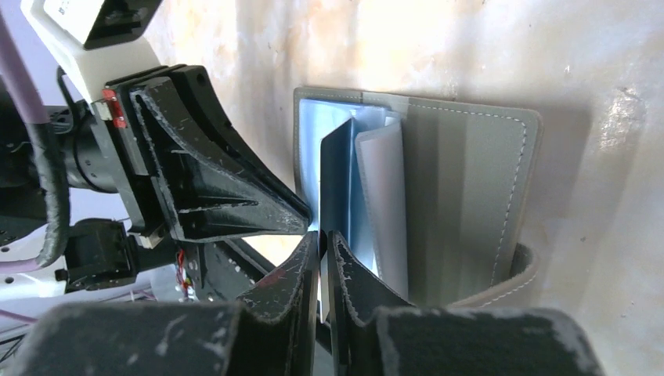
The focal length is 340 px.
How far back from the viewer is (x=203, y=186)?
208mm

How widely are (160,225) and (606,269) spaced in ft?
0.72

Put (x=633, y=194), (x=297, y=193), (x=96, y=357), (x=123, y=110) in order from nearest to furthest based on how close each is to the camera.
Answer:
(x=96, y=357), (x=633, y=194), (x=123, y=110), (x=297, y=193)

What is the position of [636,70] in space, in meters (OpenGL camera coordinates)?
(0.087, 0.035, -0.096)

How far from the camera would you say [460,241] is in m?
0.14

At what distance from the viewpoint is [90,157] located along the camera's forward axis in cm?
20.0

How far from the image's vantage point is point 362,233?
6.51 inches

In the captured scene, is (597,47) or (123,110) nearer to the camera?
(597,47)

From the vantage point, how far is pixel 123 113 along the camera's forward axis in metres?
0.17

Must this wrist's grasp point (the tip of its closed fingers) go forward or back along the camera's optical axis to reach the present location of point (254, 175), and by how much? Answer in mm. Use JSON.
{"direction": "forward", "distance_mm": 56}

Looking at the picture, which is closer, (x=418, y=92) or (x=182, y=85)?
(x=418, y=92)

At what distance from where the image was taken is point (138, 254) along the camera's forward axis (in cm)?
45.7

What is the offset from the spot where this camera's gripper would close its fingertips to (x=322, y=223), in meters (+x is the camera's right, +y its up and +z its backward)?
(0.000, 0.006, 0.003)

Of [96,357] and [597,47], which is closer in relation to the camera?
[96,357]

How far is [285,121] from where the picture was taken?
0.799ft

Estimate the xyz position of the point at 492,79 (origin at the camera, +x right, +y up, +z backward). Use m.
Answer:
(0.061, 0.042, -0.128)

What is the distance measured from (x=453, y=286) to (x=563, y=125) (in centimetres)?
7.9

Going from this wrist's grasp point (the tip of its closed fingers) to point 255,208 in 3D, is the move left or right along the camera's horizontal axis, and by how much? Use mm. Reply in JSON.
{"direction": "left", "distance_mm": 43}

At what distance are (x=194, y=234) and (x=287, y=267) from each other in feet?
0.46

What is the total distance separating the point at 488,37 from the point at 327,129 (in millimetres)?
91

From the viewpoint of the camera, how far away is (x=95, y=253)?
0.41 metres

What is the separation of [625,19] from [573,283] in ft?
0.28

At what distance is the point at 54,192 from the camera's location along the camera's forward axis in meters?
0.15

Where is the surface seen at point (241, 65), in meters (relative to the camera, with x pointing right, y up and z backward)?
(-0.075, 0.104, -0.280)

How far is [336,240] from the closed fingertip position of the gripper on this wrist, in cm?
2.3

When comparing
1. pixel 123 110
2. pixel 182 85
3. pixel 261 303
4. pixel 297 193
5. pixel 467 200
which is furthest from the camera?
pixel 297 193

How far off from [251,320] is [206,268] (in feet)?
1.45
